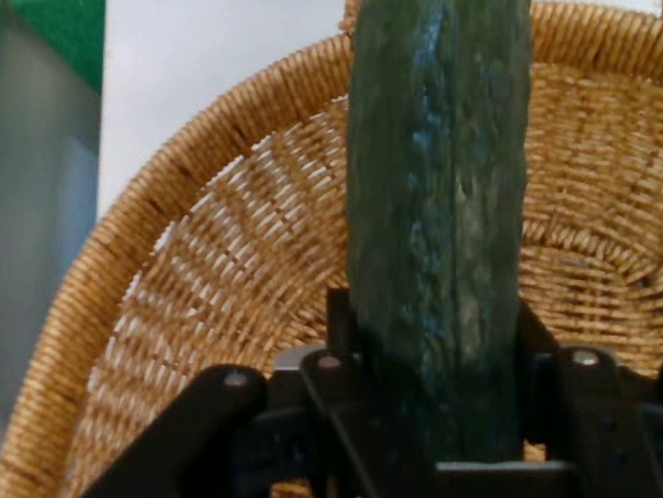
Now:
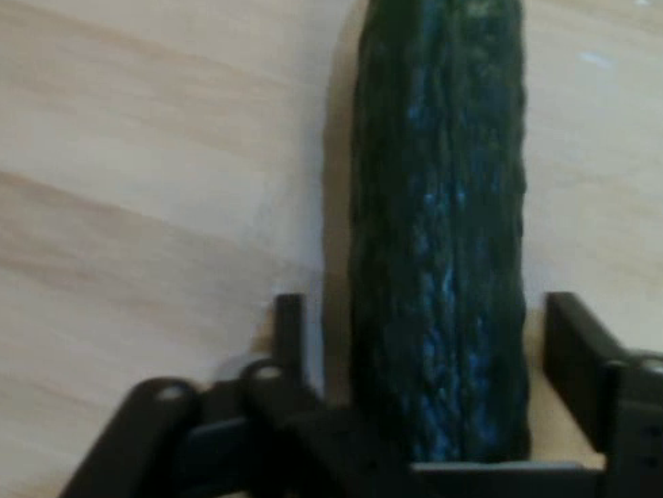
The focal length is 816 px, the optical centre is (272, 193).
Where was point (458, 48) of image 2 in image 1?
moved
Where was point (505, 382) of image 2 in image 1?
moved
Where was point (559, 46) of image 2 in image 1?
out of view
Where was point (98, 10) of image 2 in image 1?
out of view
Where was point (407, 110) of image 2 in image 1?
moved
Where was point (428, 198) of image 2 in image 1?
moved
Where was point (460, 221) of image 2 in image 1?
moved
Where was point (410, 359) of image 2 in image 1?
moved
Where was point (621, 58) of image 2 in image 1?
out of view
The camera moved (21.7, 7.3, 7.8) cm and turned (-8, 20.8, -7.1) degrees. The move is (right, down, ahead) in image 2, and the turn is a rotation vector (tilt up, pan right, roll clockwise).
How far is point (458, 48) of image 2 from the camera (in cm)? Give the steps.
Match in image 1: it moved, so can't triangulate
Depth ≈ 17.5 cm
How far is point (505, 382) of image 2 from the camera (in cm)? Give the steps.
Match in image 1: it moved, so can't triangulate
Depth ≈ 16.1 cm
